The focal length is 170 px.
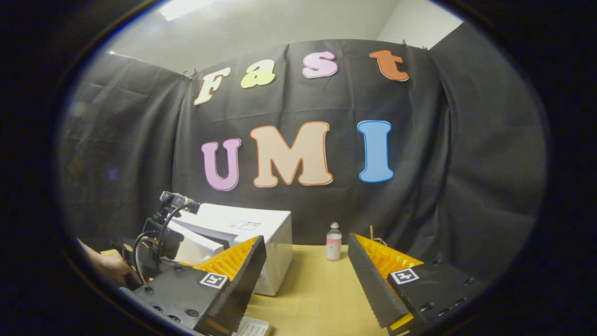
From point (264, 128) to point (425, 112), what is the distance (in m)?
0.814

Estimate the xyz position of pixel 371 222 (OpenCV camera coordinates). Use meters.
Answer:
(0.334, 0.286, 0.659)

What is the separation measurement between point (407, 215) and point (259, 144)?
826mm

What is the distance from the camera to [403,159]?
62.1 centimetres

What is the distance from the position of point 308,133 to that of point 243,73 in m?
0.666

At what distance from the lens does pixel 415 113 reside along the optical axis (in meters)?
0.592

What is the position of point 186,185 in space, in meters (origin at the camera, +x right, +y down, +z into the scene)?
(-0.747, 0.133, 0.895)

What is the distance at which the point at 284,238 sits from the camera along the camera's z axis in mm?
477

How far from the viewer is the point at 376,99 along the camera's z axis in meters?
0.644

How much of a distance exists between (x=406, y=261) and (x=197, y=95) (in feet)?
4.577

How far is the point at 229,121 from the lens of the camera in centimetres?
83.1

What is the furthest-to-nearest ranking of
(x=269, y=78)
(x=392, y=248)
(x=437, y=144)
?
1. (x=269, y=78)
2. (x=392, y=248)
3. (x=437, y=144)

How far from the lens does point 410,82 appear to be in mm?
586

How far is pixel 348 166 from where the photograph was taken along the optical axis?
0.679 m

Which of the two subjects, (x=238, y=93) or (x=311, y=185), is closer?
(x=311, y=185)

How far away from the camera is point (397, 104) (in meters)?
0.618

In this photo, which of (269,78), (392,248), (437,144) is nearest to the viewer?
(437,144)

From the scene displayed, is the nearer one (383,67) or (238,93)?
(383,67)

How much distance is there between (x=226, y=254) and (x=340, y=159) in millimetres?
640

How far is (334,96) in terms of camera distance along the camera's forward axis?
696 millimetres

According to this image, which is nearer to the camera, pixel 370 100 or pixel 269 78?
pixel 370 100

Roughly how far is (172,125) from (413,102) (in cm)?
155.8

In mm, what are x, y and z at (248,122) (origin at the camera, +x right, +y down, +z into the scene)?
(-262, -268, 795)
